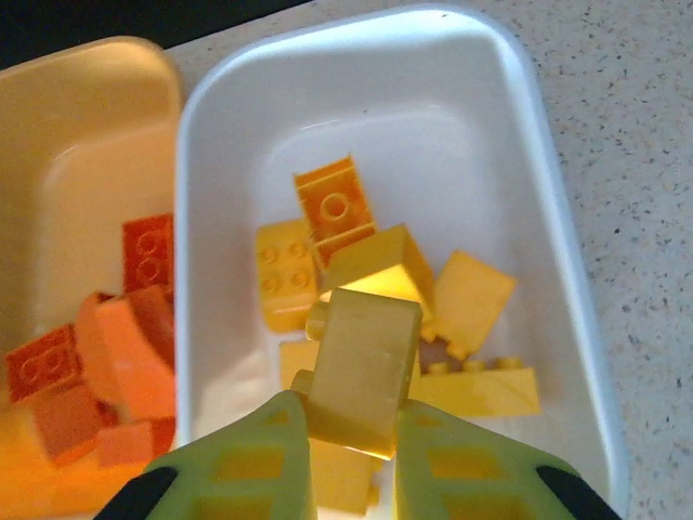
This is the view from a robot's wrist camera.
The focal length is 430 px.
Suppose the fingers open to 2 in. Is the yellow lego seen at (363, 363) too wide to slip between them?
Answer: no
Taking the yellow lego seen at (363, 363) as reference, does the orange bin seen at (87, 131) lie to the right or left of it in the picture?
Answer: left
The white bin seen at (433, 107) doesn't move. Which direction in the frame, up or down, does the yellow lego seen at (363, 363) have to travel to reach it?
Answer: up
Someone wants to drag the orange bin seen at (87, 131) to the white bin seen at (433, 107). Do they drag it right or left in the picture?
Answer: right
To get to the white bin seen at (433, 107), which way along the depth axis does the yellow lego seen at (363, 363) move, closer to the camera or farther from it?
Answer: farther
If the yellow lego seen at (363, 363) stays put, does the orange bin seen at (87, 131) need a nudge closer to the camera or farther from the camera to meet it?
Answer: closer
